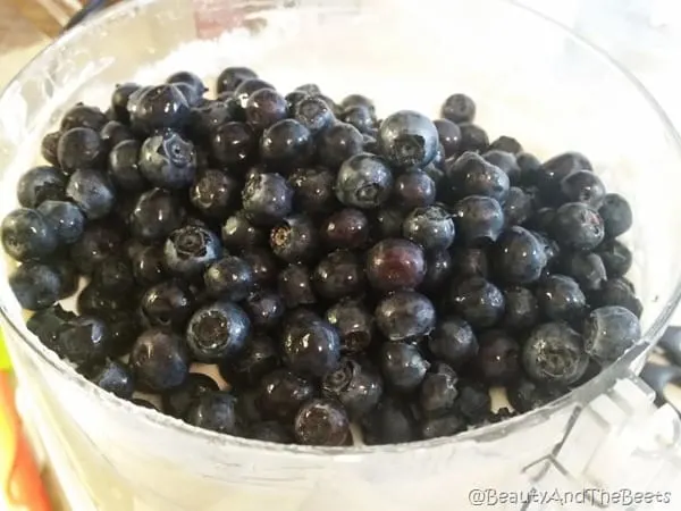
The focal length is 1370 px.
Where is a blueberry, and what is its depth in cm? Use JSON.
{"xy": [310, 345], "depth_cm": 28.9}
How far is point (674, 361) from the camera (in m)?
0.338
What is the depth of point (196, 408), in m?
0.291
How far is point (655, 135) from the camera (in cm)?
35.7
